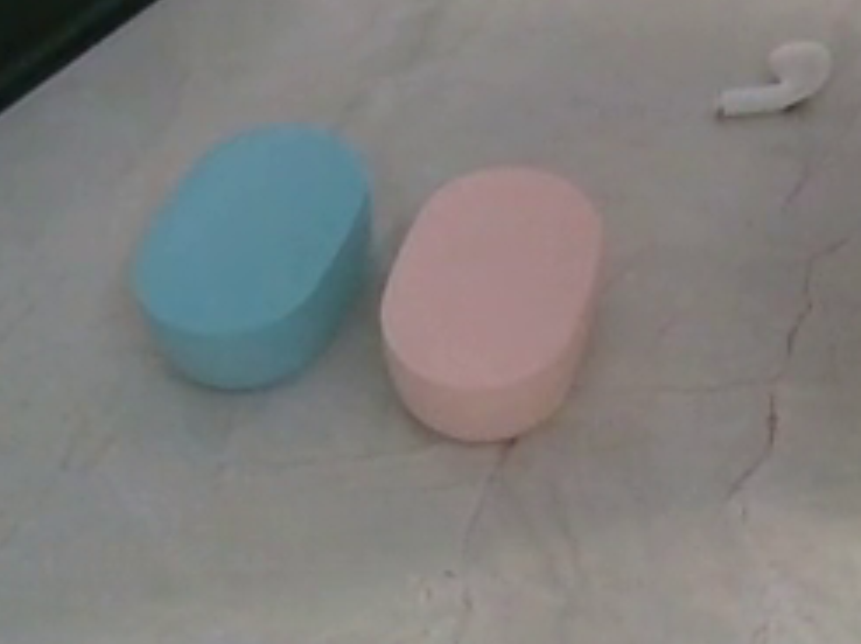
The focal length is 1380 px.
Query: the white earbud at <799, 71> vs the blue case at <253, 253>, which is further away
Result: the white earbud
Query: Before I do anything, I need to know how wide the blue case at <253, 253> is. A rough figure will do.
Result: 2 inches
